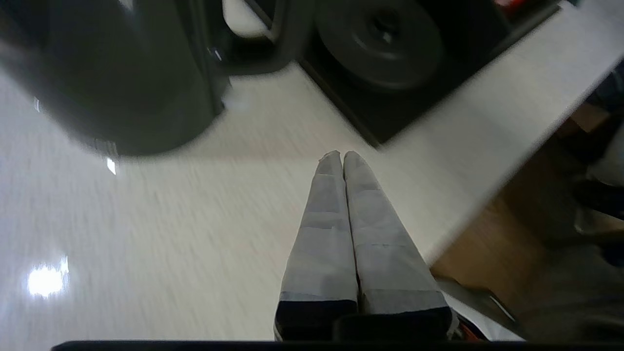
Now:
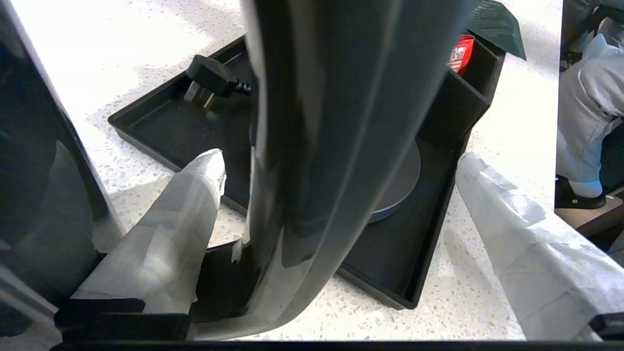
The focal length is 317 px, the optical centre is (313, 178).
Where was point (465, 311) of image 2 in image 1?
[422, 171]
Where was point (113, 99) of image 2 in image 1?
out of view
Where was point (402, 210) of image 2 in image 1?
[409, 96]
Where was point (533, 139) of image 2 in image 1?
[556, 90]
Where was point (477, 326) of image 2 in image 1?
[426, 181]
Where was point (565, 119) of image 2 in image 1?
out of view
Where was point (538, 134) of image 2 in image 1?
[566, 88]
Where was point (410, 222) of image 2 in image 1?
[411, 105]
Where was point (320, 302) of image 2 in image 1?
[328, 128]
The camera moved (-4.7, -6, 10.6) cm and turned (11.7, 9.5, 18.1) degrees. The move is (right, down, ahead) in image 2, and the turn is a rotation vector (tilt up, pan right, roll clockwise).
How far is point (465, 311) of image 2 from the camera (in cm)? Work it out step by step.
Match in image 1: (422, 171)
Lens distortion: small
Corrected for the turn = (422, 171) rotated by (-11.7, -9.5, -18.1) degrees = (370, 210)
Parallax in y = 210 - 311 = -101 px
Pixels from centre = 210 - 178 = 32 px
Depth = (focal length * move down - pixels from centre * move ahead) / parallax = (317 * (-6) - 32 * 10.6) / (-101) = (-1902 - 339.2) / (-101) = -2241.2 / (-101) = 22.2 cm
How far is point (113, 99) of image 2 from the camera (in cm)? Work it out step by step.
Match in image 1: out of view, so can't triangulate
Estimated depth ≈ 27.6 cm
